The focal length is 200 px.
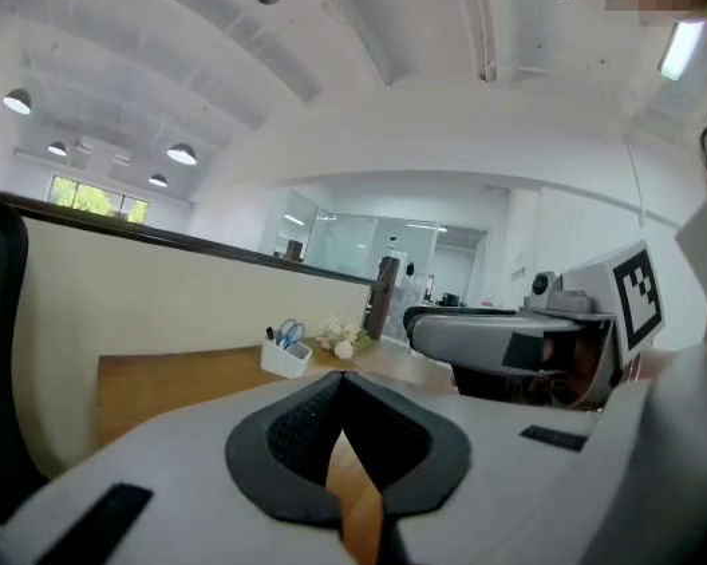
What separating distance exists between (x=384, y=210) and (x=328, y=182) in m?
1.573

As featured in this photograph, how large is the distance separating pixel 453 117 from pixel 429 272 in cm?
247.1

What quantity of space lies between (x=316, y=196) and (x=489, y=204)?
331.9 centimetres

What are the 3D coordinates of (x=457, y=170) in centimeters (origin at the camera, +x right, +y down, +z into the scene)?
(96.7, -101.6, 160.6)

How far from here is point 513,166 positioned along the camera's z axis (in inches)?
53.66

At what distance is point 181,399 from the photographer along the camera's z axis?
26.8 cm

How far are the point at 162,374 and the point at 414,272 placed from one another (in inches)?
145.67

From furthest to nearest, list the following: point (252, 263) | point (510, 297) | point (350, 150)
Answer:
point (350, 150), point (510, 297), point (252, 263)

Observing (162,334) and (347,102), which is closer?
(162,334)

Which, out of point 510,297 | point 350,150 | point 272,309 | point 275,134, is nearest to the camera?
point 272,309

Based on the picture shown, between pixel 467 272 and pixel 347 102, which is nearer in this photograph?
pixel 347 102

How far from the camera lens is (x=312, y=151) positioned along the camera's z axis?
247.7cm

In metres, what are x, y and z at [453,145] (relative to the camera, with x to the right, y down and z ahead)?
(0.993, -1.327, 1.635)

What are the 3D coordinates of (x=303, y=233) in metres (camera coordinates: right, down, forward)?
(-1.082, -1.058, 4.197)

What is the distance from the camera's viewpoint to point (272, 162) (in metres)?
2.884

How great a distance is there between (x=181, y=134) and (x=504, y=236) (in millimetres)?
6673

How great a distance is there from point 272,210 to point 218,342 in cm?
331.7

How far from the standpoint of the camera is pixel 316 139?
2.477m

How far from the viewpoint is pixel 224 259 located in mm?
477

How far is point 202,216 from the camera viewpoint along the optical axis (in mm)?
4267

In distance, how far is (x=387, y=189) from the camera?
12.398 feet

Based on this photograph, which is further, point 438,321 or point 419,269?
point 419,269

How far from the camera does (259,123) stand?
3143mm
